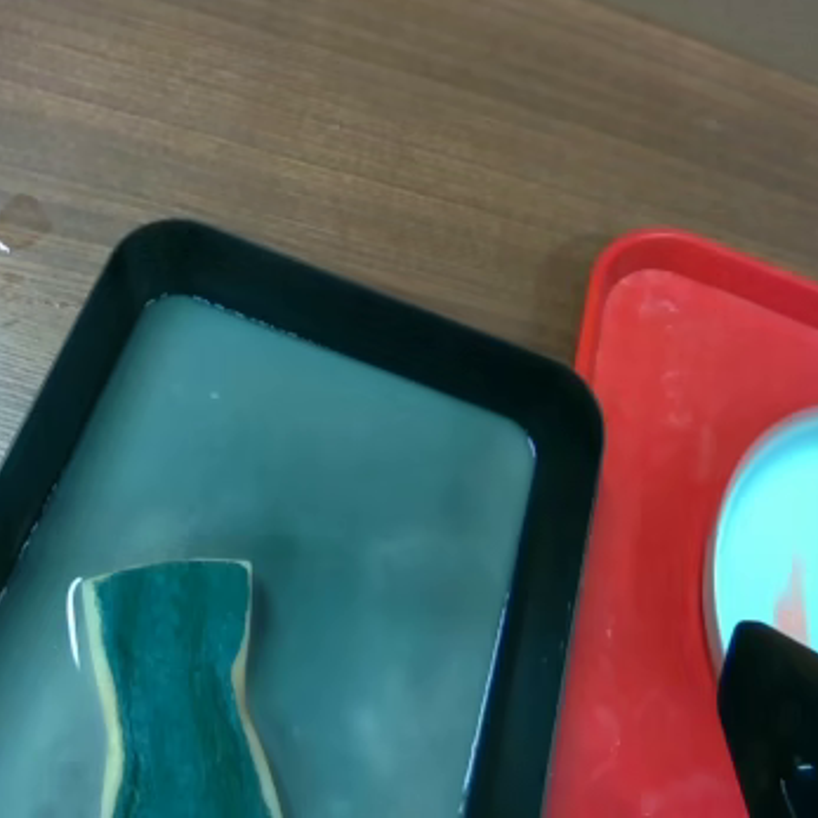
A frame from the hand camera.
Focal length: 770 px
How far does the camera sit from the grey tray at (340,463)? Use m. Just the number.

0.294

How far must I translate sideways so my jaws align with the green sponge at (175,691)? Use m. Just the number. Use signs: + is left.

0.048

The gripper tips — how far from the red tray at (658,489)? Use m. Just the number.

0.260

What's the image-vertical offset of the green sponge at (175,691) from the gripper's line in the wrist camera? Use m. Just the number. Use signs: + is down.

0.106

how far in front of the tool tip is the green sponge at (175,691), along the approach
Use m. Just the number.

0.094

